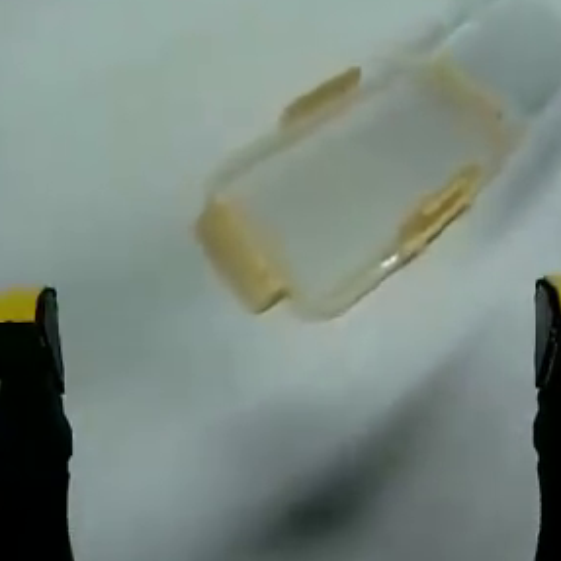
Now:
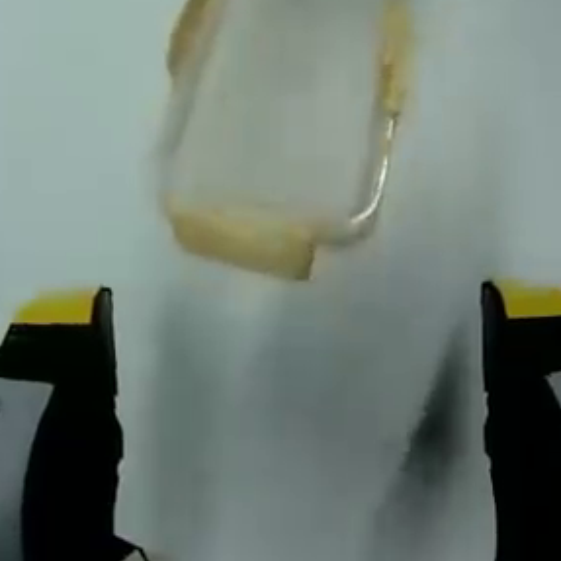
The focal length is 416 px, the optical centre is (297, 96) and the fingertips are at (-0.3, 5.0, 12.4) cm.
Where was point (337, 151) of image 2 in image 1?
[344, 250]
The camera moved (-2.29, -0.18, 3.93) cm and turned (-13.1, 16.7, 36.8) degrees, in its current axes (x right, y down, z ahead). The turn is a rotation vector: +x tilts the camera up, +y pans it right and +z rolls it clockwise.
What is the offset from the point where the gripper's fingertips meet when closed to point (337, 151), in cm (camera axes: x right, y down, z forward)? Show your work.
Match in image 1: (344, 250)
Lens distortion: too large to triangulate
Estimated depth ≈ 18.7 cm
Right of the camera = (x − centre x) × depth ÷ focal length = (337 − 297) × 18.7 ÷ 416 = 1.8 cm
Down from the camera = (y − centre y) × depth ÷ focal length = (151 − 96) × 18.7 ÷ 416 = 2.5 cm
Offset = (right, down, depth) − fingertips = (1.8, 2.5, 18.7) − (-0.3, 5.0, 12.4) = (2.1, -2.5, 6.3) cm
Between the fingers? no
